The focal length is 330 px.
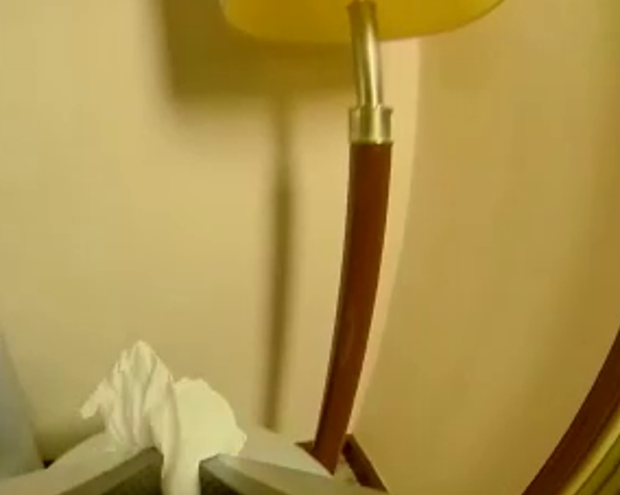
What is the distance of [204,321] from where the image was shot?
0.766m

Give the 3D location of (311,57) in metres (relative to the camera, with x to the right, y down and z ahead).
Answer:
(0.024, -0.405, 0.691)

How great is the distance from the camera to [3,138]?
18.07 inches

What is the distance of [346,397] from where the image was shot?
2.048ft

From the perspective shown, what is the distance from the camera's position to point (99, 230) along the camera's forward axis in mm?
599

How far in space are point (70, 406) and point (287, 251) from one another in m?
0.737

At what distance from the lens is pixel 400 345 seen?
941mm

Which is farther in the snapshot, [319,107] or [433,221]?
[433,221]

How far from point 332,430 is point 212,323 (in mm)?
373

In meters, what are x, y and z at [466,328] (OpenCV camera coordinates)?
(0.352, 0.168, 0.745)

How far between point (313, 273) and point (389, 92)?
47.1 cm

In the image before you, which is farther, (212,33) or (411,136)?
(411,136)

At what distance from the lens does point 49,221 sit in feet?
1.787

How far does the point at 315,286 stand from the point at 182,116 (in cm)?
51.5

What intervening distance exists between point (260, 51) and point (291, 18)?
0.462ft

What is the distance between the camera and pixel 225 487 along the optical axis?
76 millimetres

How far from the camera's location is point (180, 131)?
621mm

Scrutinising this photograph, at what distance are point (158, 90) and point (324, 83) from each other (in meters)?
0.354

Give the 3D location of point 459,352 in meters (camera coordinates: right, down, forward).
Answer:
(0.348, 0.224, 0.755)

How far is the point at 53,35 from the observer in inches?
18.00

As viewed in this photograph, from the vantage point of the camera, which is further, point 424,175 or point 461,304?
point 424,175
